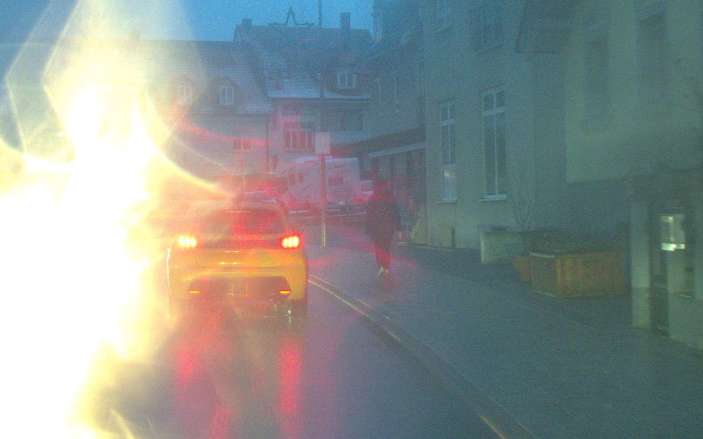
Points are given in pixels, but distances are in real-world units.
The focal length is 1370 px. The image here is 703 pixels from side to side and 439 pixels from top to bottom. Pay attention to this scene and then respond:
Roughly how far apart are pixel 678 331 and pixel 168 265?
6.13 meters

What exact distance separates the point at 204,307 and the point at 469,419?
683cm

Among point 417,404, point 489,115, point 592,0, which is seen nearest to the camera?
point 417,404

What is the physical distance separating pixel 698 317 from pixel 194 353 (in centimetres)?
609

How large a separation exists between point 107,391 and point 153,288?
5.15 meters

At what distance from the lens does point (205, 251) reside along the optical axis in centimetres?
1589

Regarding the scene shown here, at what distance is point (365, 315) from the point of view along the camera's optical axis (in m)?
16.1

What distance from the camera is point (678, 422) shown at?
873 cm

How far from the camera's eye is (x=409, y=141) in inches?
2075

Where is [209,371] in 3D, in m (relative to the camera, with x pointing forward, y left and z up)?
(15.77, 1.63, -1.73)

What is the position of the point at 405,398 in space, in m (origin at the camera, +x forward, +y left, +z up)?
(10.17, -0.39, -1.32)

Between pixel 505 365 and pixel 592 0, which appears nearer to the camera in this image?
pixel 505 365

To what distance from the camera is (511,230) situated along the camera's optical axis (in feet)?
85.1

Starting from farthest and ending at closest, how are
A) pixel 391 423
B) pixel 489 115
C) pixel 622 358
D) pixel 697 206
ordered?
1. pixel 489 115
2. pixel 697 206
3. pixel 622 358
4. pixel 391 423

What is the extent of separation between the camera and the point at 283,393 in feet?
51.7

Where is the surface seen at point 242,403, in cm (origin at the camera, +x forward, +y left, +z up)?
(1579, 126, -211)

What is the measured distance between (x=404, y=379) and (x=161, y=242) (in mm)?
5369

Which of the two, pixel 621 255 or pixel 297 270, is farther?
pixel 621 255

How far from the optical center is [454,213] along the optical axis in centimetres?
3415

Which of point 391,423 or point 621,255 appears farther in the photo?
point 621,255

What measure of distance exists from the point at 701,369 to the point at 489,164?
2021cm

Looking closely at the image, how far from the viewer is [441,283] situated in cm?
2186

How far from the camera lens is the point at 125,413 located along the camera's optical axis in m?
9.47
